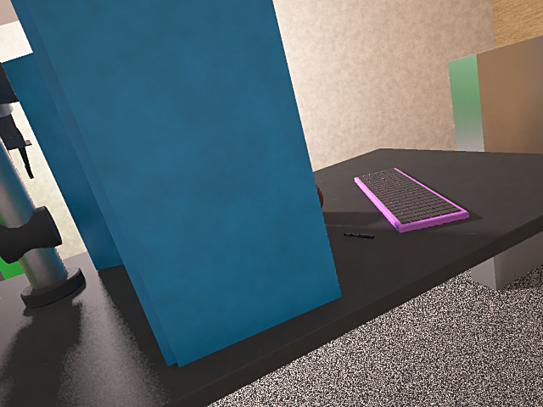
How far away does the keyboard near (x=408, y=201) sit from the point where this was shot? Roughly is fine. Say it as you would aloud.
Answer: Seven hundred forty-four millimetres.
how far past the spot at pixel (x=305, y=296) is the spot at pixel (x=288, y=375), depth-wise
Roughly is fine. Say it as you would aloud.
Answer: Nine hundred thirty-nine millimetres.
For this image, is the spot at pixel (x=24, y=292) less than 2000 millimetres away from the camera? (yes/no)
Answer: Yes.
